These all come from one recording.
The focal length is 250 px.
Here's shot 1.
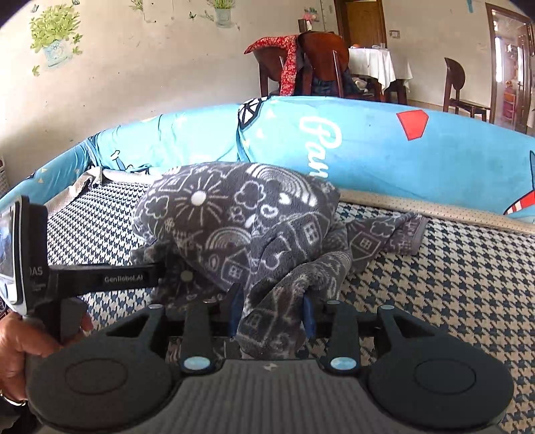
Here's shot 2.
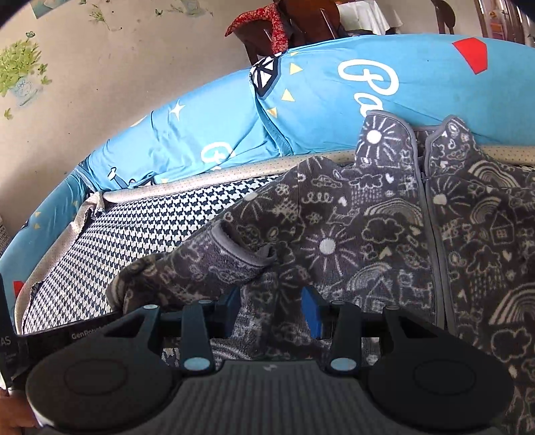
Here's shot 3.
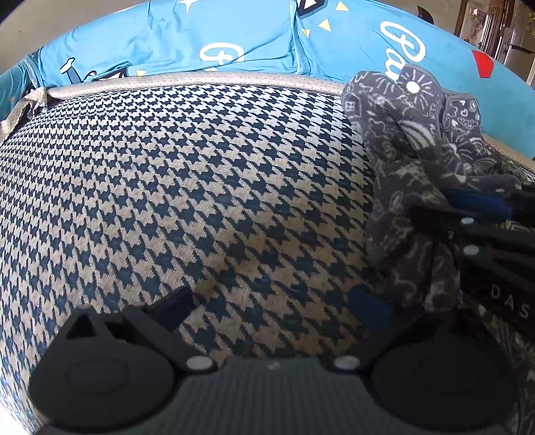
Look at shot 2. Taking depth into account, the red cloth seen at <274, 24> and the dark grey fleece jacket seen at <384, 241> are 144.7 cm apart.
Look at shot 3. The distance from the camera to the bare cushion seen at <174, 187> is 20.8 cm.
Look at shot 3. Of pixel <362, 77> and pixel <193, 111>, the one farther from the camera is pixel <193, 111>.
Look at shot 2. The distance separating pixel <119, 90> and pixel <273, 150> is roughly 121.4 cm.
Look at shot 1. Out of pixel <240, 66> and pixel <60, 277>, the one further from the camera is pixel <240, 66>.
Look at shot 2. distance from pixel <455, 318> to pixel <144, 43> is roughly 170.8 cm
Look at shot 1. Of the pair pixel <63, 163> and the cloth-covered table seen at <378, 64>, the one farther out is the cloth-covered table seen at <378, 64>.
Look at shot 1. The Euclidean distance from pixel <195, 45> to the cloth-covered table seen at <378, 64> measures 128.6 cm.
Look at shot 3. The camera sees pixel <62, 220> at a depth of 18.1 cm.
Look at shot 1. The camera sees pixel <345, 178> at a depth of 44.2 cm.
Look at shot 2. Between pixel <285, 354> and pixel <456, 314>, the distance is 13.5 cm.
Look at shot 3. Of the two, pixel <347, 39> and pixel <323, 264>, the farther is pixel <347, 39>.
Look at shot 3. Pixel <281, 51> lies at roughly 31.5 cm from the camera.
